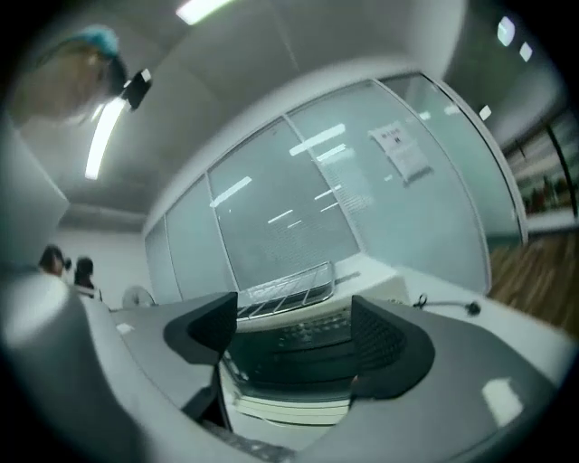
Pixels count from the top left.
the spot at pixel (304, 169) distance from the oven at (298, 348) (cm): 107.4
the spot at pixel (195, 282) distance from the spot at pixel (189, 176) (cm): 131.0
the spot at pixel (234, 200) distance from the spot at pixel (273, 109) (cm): 104.0
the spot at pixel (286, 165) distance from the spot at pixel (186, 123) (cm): 190.8
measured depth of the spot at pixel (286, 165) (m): 1.058
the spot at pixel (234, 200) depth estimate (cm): 119.8
